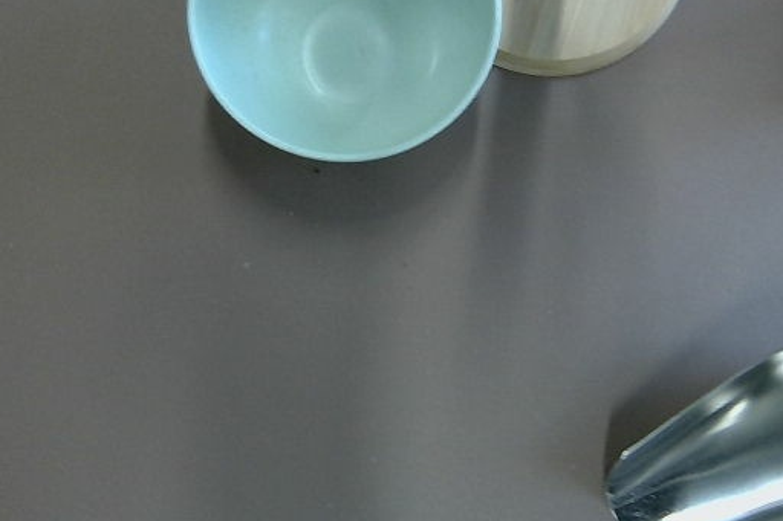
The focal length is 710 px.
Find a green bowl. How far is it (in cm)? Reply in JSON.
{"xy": [344, 14], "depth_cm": 39.6}
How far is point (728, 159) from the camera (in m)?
0.390
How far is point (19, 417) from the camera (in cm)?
37.6
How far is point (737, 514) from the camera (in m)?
0.353
